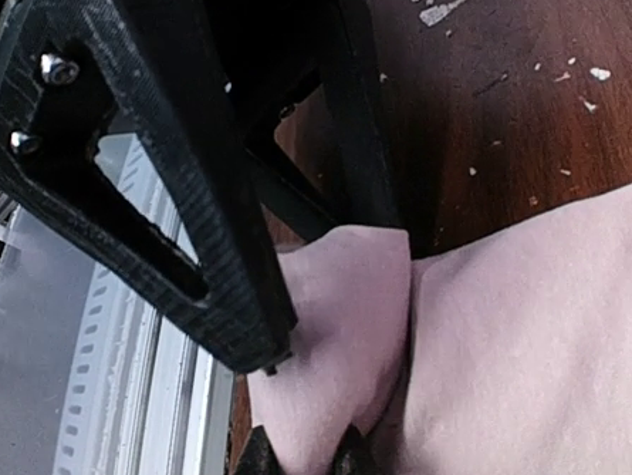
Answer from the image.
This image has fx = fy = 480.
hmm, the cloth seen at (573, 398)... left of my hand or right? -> right
